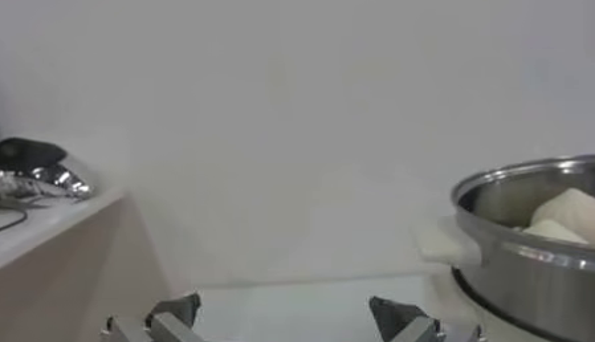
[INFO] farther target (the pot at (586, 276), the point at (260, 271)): The point at (260, 271).
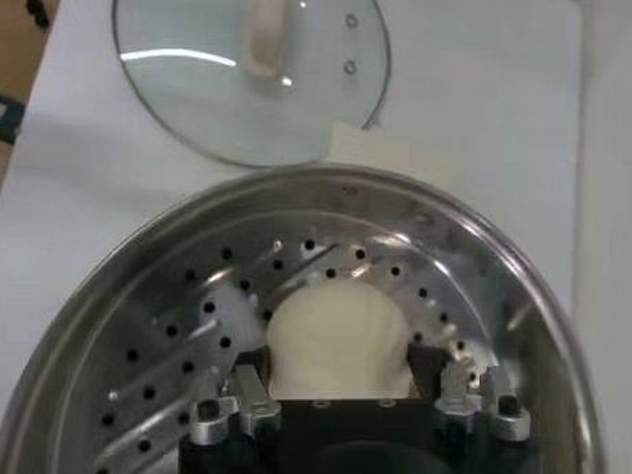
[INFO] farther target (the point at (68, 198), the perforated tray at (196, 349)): The point at (68, 198).
